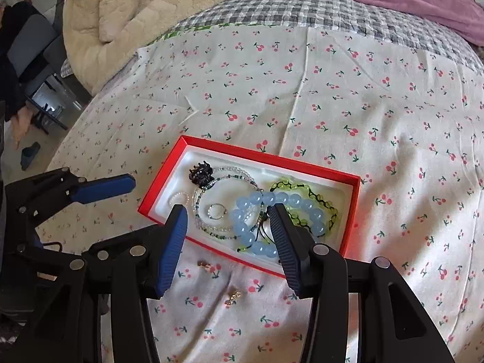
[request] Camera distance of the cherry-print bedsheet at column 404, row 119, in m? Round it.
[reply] 0.20 m
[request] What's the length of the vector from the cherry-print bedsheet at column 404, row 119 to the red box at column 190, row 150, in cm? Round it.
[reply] 26 cm
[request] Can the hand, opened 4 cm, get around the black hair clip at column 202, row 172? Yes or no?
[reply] yes
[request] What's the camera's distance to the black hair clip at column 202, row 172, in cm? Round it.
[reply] 20 cm
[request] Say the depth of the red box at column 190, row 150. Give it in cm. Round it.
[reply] 22 cm
